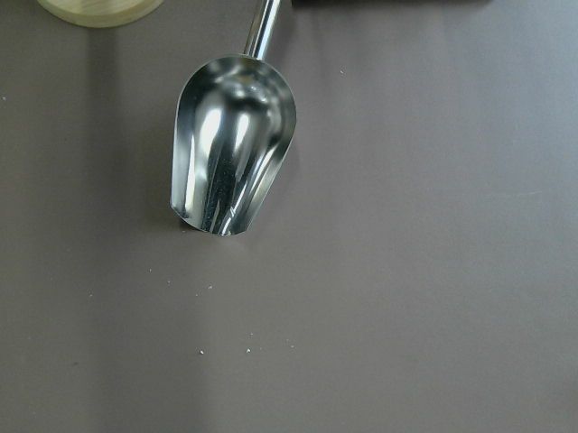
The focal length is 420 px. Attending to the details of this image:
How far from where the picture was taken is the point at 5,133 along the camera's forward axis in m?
0.367

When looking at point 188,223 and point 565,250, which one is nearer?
point 188,223

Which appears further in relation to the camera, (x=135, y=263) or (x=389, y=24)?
(x=389, y=24)

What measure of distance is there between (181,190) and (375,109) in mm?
189

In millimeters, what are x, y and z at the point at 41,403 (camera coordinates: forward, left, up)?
(350, 209, -159)

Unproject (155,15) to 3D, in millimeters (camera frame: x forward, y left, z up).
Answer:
(383, 123, 183)

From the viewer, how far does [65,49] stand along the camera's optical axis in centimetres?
37.5

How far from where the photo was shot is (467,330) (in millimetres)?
372

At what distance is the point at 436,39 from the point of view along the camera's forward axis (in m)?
0.394

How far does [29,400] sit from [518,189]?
468mm

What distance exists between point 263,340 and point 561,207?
0.299 meters

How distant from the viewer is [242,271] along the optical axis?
36.7 centimetres

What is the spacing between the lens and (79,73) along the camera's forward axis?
0.374m

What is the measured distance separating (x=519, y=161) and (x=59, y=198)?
1.370 feet

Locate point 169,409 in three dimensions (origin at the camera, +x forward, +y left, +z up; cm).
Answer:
(35.4, 10.3, -16.6)

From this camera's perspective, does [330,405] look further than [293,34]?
No

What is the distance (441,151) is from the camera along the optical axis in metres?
0.385

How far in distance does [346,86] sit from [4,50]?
0.309 meters

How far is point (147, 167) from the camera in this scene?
0.371m

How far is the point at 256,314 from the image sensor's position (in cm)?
36.5

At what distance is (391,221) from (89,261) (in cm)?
26.8
